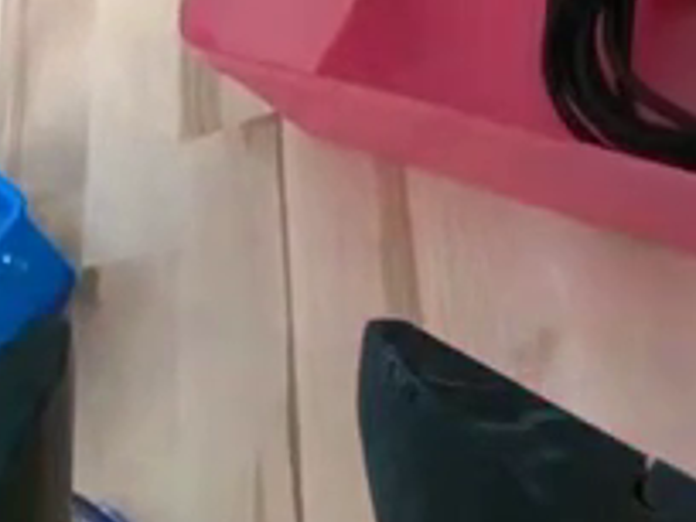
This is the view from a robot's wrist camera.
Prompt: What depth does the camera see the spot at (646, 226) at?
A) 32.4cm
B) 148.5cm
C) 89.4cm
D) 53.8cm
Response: A)

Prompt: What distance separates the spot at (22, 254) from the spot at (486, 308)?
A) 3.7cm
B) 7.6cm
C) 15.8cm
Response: C)

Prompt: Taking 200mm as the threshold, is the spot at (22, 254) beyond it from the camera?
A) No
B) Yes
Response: B)

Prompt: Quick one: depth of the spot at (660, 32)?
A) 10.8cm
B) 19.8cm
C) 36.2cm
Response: C)

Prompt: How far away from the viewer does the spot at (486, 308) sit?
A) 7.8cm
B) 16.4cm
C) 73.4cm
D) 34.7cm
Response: D)

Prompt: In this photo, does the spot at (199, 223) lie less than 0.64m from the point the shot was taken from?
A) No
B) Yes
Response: B)

